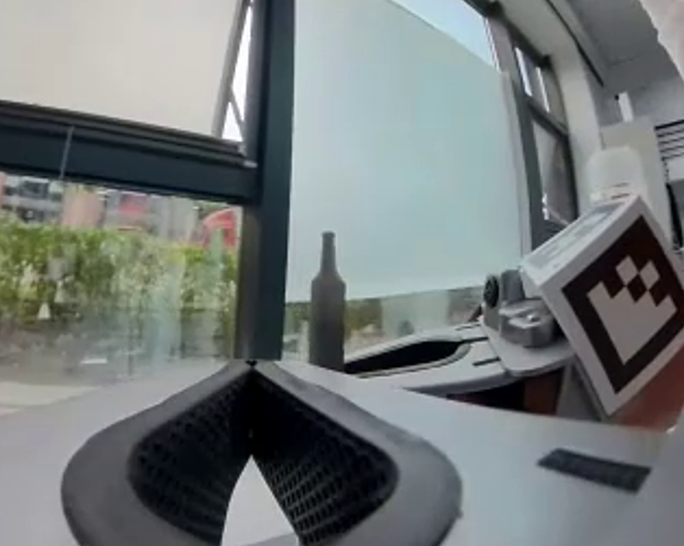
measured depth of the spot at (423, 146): 129 cm
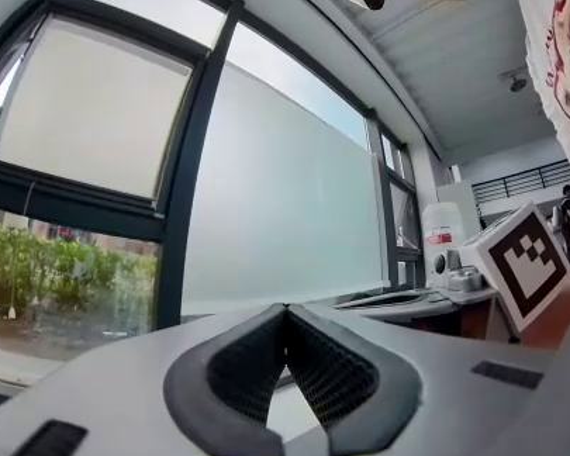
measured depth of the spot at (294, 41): 128 cm
